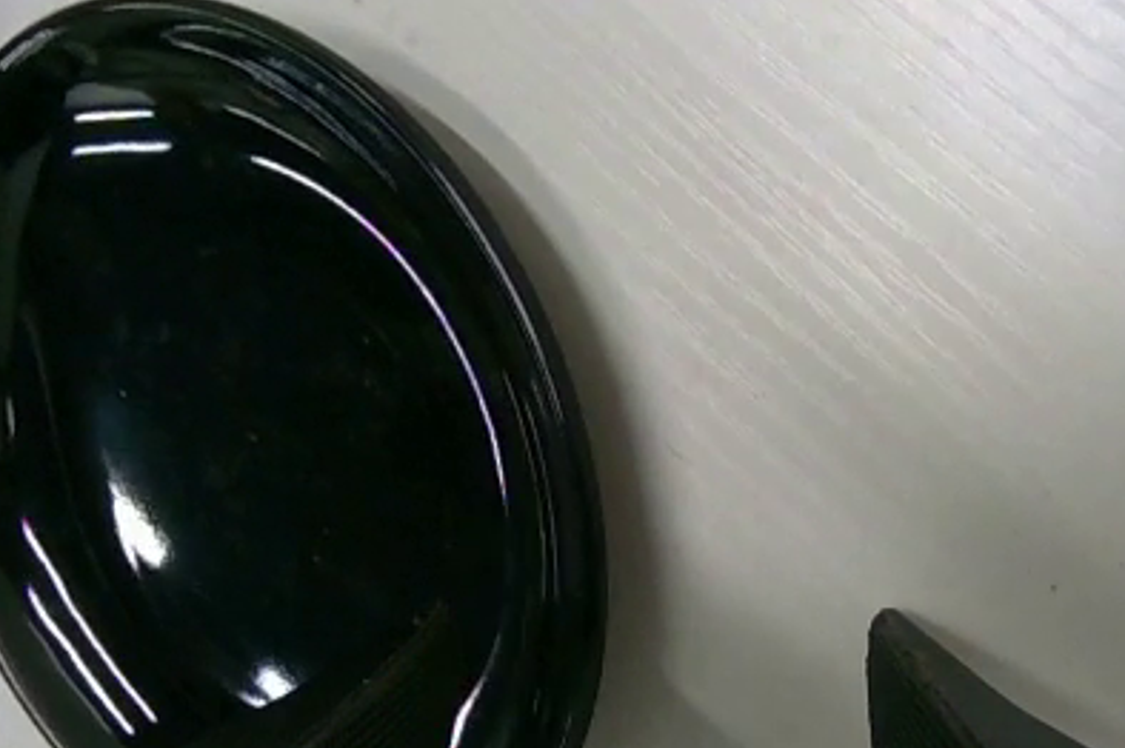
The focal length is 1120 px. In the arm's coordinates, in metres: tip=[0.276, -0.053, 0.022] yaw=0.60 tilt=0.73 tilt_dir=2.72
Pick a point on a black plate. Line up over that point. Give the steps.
Black plate: pixel (241, 401)
Going straight down, the gripper lands at: (712, 596)
Offset right in the image ≈ -0.084 m
Offset up in the image ≈ 0.022 m
Image right, in the arm's axes = (cos(yaw), sin(yaw)) = (cos(0.60), sin(0.60)) = (0.825, 0.565)
Image up, in the arm's axes = (-sin(yaw), cos(yaw)) = (-0.565, 0.825)
Move = offset right × image right + offset up × image up = -0.084 × (0.825, 0.565) + 0.022 × (-0.565, 0.825) = (-0.082, -0.029) m
Goal = tip + move = (0.276, -0.053) + (-0.082, -0.029) = (0.194, -0.082) m
Distance to move = √((-0.082)² + (-0.029)²) = 0.087 m
Lined up before the move (within 0.02 m)? 0.087 ≥ 0.02, so no
